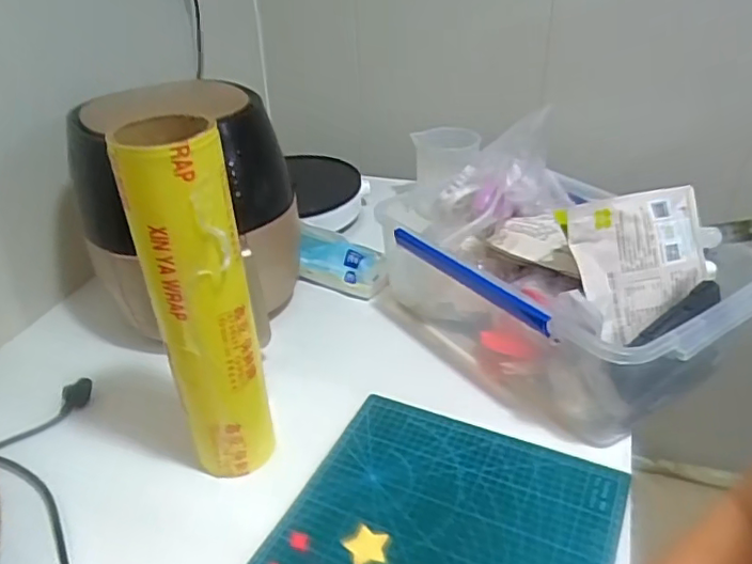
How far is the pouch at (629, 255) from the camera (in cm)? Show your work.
Edges: (602, 199), (629, 343)
Physical size ≈ 16.1 cm
Size in pixels = √((629 - 602)² + (343 - 199)²) = 147 px
Focal length ≈ 630 px
Depth = focal length · physical size / size in pixels = 630 · 16.1 / 147 = 69.0 cm
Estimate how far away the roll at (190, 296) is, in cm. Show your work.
Edges: (151, 117), (252, 473)
Physical size ≈ 36.3 cm
Size in pixels = √((252 - 151)² + (473 - 117)²) = 370 px
Depth = focal length · physical size / size in pixels = 630 · 36.3 / 370 = 61.8 cm
